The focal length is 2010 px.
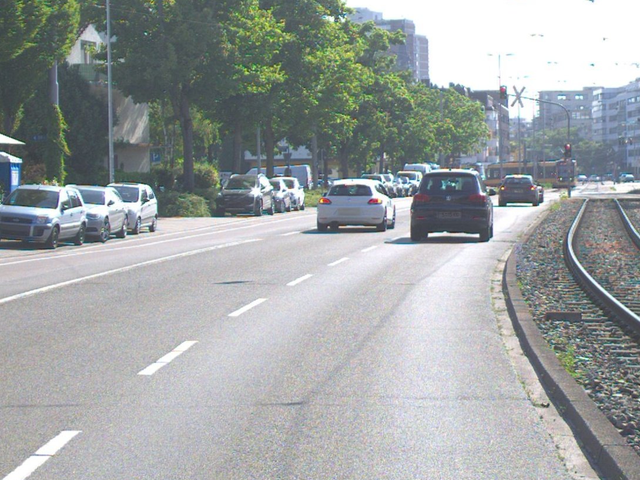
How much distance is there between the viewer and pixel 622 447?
10665 mm

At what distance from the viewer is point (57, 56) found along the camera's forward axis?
2613 inches

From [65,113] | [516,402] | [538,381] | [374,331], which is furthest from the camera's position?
[65,113]

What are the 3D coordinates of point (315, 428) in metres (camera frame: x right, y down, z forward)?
(-0.02, 1.08, 11.70)

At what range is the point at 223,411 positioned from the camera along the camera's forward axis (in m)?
12.7

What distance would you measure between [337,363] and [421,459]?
202 inches

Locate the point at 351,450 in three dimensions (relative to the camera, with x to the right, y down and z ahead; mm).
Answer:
(170, 1136, 10958)

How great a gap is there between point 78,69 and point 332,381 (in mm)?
64316

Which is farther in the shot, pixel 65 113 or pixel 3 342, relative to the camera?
pixel 65 113

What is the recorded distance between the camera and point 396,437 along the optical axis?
11.4 metres

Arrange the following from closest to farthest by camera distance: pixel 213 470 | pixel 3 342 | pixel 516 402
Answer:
1. pixel 213 470
2. pixel 516 402
3. pixel 3 342

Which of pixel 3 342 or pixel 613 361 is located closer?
pixel 613 361

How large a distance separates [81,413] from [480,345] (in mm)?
5598

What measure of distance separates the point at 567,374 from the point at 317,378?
5.97 feet

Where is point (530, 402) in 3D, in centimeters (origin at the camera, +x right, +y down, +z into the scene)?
(138, 106, 1316)

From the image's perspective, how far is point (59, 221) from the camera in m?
50.2

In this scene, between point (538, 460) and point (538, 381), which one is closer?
point (538, 460)

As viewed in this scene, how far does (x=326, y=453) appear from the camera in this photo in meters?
10.8

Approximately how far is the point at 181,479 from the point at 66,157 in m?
58.4

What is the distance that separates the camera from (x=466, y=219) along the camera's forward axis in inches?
1763

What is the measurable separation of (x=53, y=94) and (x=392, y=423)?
6613 centimetres

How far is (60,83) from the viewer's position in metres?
77.0

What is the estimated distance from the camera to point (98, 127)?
77240mm
